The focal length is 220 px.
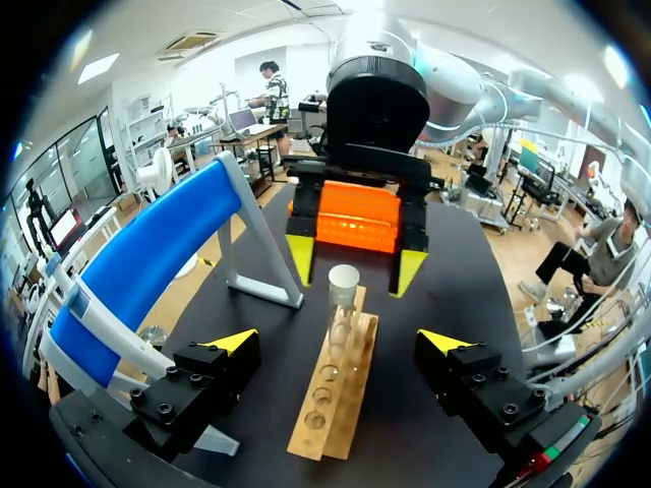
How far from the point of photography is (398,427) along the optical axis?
22.6 cm

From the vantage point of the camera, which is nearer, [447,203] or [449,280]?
[449,280]

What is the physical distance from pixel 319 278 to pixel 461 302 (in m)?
0.299

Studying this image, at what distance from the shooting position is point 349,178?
6.80 inches

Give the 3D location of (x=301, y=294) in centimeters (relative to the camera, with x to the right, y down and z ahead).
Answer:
(-6.3, 7.3, 38.6)

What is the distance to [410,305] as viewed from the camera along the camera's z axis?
38.6cm

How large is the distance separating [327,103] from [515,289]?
1958 millimetres

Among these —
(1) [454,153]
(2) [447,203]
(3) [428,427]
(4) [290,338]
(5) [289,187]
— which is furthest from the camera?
(1) [454,153]

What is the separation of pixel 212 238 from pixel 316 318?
5.875ft

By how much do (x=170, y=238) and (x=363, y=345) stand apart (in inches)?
11.73

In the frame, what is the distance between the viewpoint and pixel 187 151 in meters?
2.146

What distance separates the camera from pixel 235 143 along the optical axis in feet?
4.946

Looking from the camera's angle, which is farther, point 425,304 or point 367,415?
point 425,304

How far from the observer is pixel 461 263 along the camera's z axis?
0.466 meters

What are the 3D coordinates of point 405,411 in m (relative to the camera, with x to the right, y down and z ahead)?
(0.102, 0.230, 0.244)

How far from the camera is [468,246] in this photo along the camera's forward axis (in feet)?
1.689

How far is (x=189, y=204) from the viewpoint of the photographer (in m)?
0.177
